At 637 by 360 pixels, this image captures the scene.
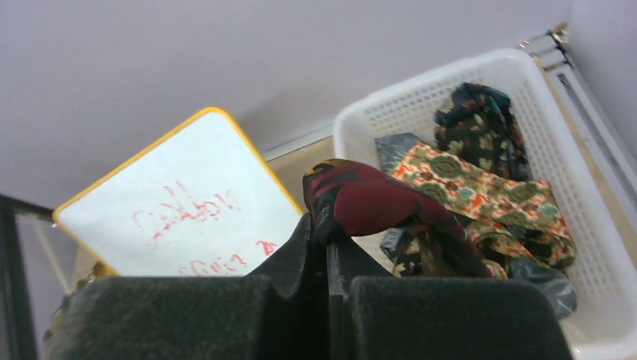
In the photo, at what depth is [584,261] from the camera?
0.34 metres

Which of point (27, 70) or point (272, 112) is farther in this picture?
point (272, 112)

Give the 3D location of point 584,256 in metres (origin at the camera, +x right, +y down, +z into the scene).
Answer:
(0.270, 0.073, 0.335)

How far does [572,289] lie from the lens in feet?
1.12

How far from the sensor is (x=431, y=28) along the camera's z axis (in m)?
0.42

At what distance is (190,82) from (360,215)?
1.361ft

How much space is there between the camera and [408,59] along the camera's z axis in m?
0.47

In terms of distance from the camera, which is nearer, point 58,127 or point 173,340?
point 173,340

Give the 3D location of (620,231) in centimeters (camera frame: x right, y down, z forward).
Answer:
(34.6, 5.4, 37.6)

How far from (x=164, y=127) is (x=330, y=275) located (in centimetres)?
53.9

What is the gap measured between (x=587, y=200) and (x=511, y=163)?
0.11 metres

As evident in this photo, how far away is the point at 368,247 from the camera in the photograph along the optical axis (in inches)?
16.99

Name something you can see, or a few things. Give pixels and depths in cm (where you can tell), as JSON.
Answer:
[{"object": "basket", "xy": [421, 83], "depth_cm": 44.5}, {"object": "dark maroon tie", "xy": [368, 203]}, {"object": "yellow-framed whiteboard", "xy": [173, 211], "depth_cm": 47.4}]

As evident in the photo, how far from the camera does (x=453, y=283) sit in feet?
0.11

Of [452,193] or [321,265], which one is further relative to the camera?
[452,193]

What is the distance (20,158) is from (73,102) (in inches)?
8.41

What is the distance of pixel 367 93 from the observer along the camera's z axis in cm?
52.7

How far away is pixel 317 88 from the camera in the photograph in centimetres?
49.8
